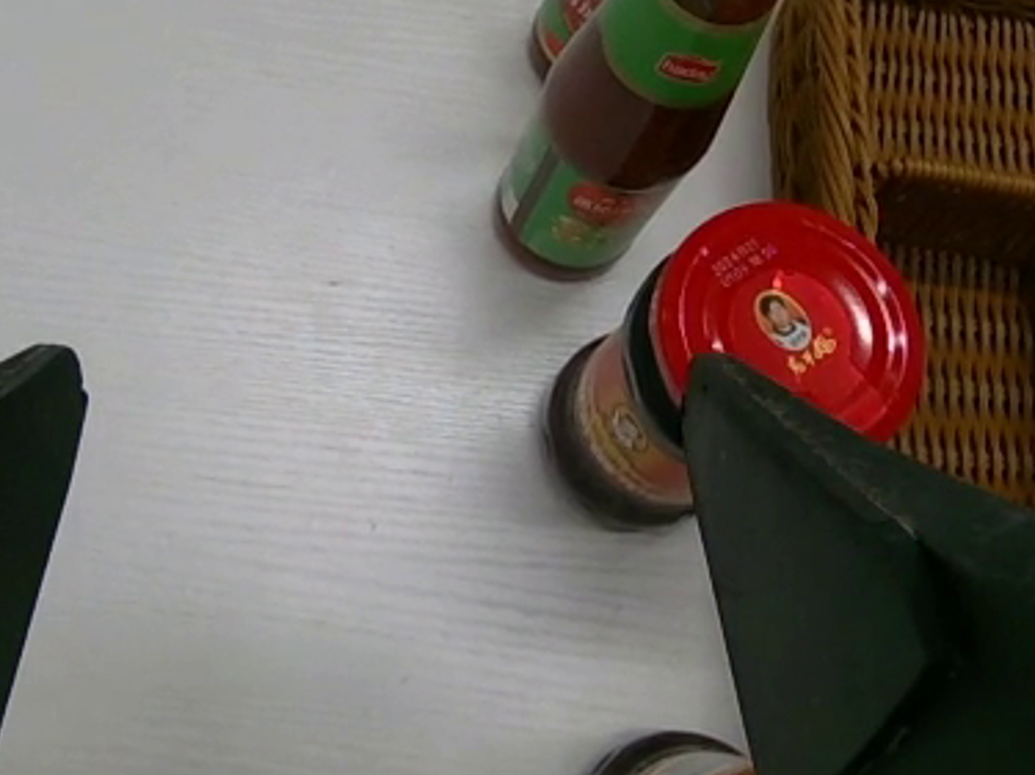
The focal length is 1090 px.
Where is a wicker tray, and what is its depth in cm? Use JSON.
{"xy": [992, 51], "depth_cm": 44.6}
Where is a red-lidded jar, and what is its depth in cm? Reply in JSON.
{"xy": [776, 285], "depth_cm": 25.8}
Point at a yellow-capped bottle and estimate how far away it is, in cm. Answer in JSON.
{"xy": [641, 89], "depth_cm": 28.3}
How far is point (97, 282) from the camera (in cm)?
37.7
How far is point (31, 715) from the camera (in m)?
0.326
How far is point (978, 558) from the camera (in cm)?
7.6
